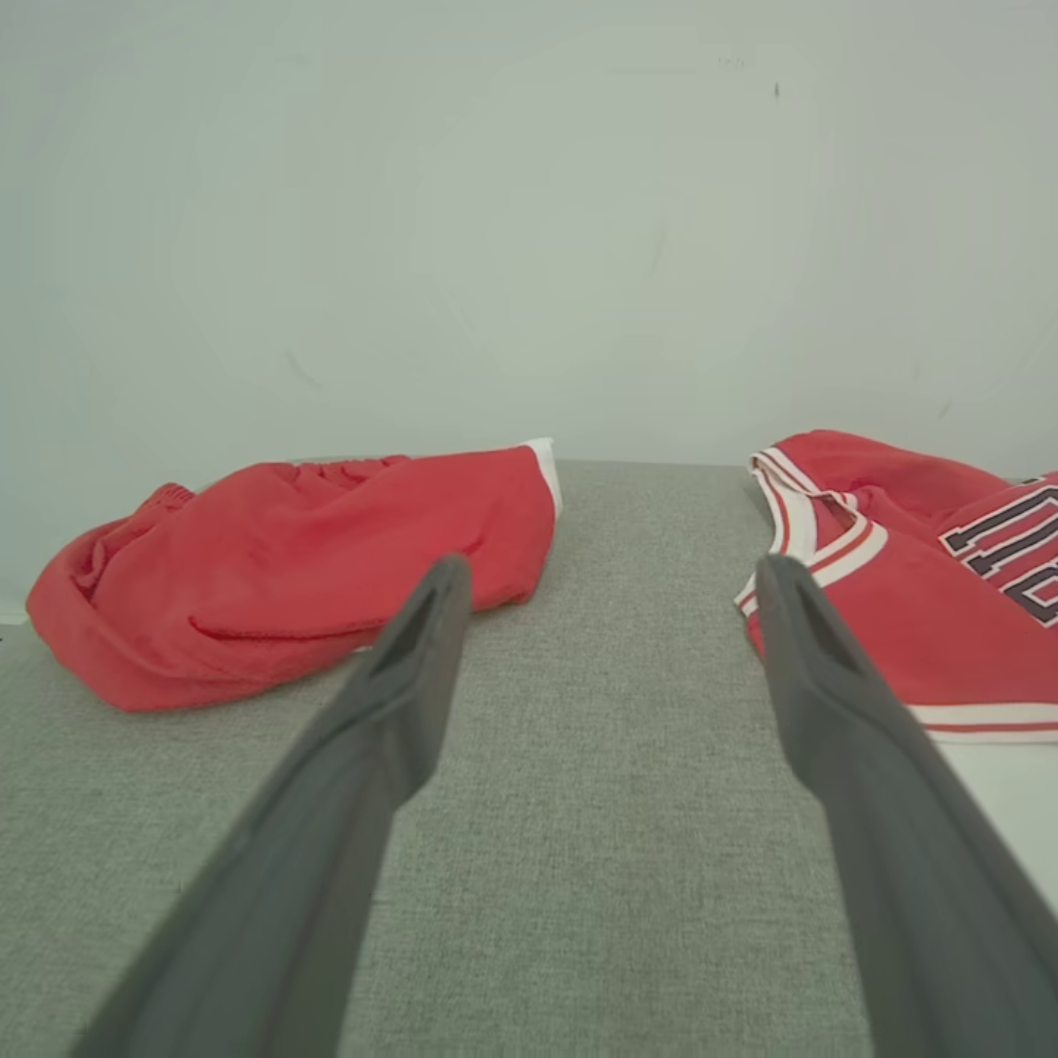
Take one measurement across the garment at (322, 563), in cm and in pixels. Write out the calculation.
Actual size: about 22.6 cm
Endpoints: (36, 628), (558, 511)
Size in the image = sqrt((558 - 36)^2 + (628 - 511)^2) = 535 px
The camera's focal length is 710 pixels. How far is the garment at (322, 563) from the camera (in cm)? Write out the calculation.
Distance from the camera = focal length * actual size / size in the image = 710 * 22.6 / 535 = 30.0 cm
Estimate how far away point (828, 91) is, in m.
0.533
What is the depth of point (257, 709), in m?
0.275
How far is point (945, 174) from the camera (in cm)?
55.5
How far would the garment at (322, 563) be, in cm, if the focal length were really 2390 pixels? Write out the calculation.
Distance from the camera = focal length * actual size / size in the image = 2390 * 22.6 / 535 = 101.0 cm
